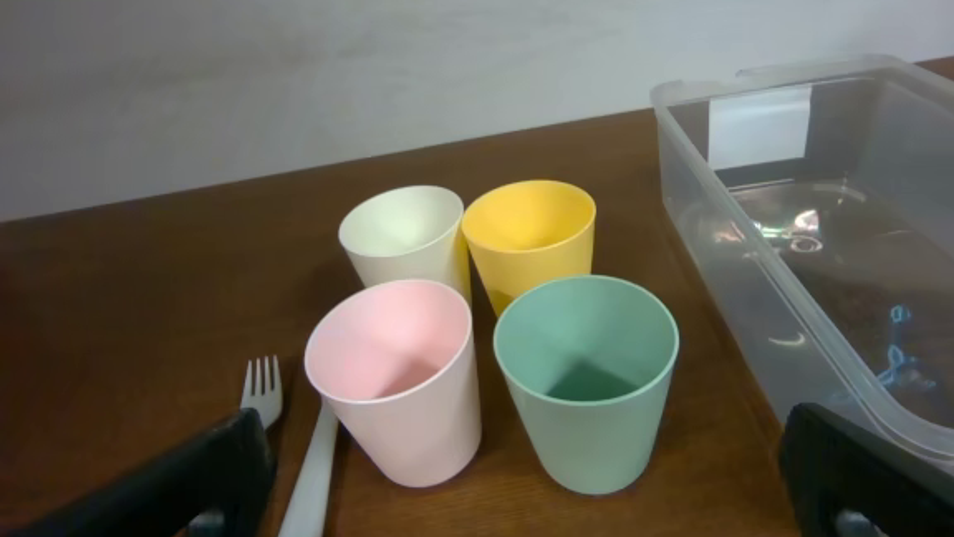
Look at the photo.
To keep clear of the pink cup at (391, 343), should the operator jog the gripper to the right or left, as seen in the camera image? right
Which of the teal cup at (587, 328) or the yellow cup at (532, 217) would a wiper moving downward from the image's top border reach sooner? the yellow cup
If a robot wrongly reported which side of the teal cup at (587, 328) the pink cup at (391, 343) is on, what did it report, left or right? right
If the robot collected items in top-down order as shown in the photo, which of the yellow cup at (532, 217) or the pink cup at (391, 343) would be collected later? the pink cup
